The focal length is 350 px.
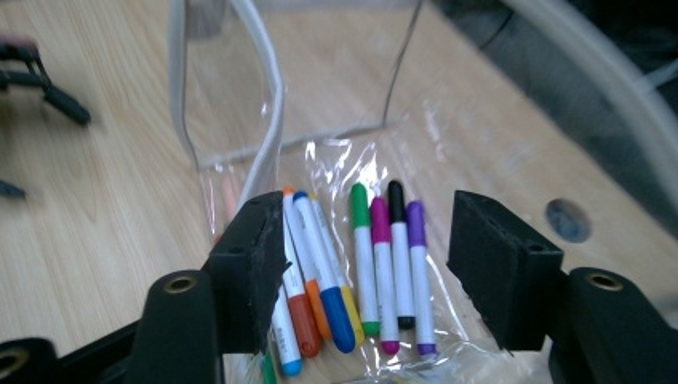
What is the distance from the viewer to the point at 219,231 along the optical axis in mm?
305

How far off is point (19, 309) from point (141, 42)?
0.951 ft

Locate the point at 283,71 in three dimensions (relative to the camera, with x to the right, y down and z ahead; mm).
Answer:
(-63, -139, 398)

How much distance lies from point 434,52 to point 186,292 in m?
0.453

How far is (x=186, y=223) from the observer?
0.305 metres

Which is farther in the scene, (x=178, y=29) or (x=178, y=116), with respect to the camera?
(x=178, y=116)

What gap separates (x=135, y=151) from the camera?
33.1 centimetres

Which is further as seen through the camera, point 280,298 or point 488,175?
point 488,175

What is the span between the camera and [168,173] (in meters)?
0.325

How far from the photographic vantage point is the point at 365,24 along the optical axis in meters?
0.449

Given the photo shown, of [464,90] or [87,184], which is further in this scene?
[464,90]

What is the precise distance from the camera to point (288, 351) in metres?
0.250

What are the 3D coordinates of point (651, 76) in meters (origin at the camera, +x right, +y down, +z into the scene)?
(1.280, -0.475, 1.413)

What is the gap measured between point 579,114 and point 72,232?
158.8 centimetres

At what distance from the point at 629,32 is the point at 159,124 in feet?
6.661

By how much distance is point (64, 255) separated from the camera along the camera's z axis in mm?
282

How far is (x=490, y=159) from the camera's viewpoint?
378mm

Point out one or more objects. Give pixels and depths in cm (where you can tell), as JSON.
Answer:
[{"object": "pouch", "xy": [232, 96]}, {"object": "markers", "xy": [384, 264], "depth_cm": 29.7}]
